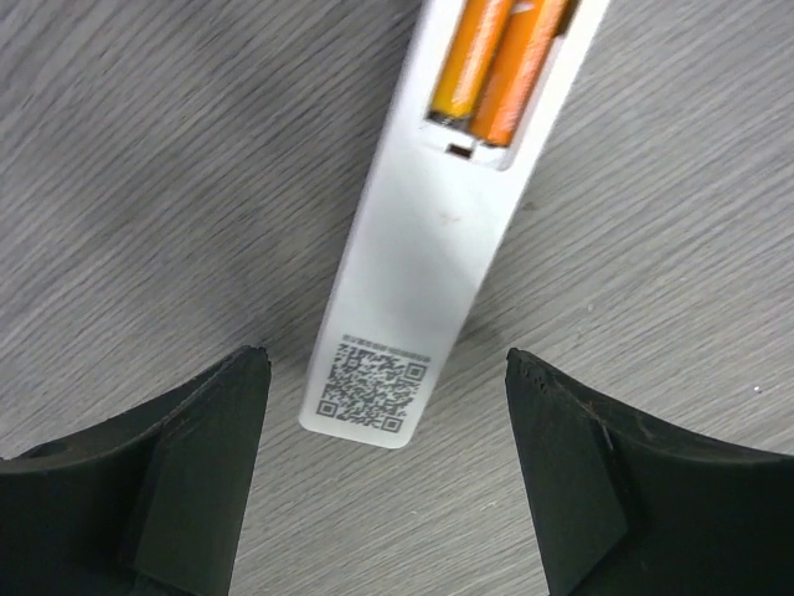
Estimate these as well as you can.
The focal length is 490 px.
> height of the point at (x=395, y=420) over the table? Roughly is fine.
Measured up from the table, the point at (x=395, y=420) is at 2 cm.
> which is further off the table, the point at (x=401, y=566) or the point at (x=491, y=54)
Of the point at (x=401, y=566) and the point at (x=491, y=54), the point at (x=491, y=54) is higher.
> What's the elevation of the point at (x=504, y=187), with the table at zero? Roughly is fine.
Measured up from the table, the point at (x=504, y=187) is at 2 cm.
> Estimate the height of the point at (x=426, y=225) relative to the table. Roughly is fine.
The point at (x=426, y=225) is 2 cm above the table.
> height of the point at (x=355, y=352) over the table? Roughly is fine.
The point at (x=355, y=352) is 2 cm above the table.
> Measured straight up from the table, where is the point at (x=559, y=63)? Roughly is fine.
Measured up from the table, the point at (x=559, y=63) is at 2 cm.
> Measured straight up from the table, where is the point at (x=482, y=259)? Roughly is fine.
Measured up from the table, the point at (x=482, y=259) is at 2 cm.
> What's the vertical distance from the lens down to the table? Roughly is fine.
The lens's height over the table is 13 cm.
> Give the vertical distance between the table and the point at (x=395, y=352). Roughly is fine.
Measured up from the table, the point at (x=395, y=352) is at 2 cm.
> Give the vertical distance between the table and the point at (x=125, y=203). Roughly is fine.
Measured up from the table, the point at (x=125, y=203) is at 0 cm.
